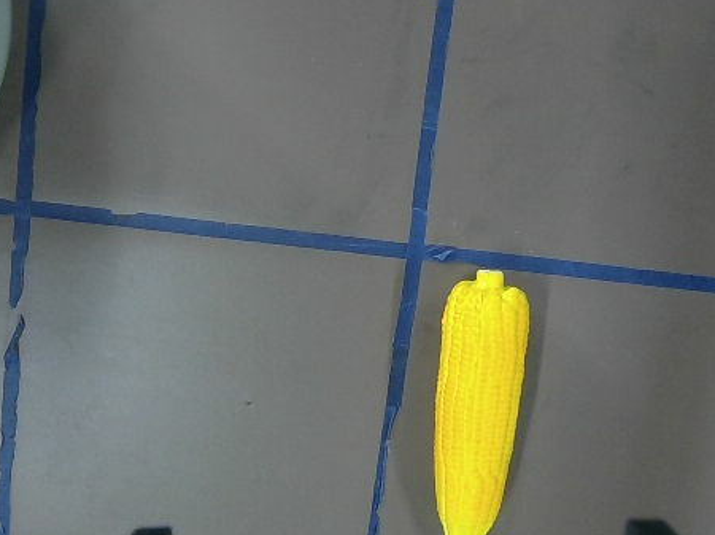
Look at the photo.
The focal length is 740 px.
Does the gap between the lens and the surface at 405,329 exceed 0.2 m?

Yes

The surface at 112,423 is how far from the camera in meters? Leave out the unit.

0.465

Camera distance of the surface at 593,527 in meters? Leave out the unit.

0.486

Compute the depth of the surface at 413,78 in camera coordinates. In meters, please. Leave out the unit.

0.445

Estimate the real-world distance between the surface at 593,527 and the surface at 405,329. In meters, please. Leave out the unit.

0.183

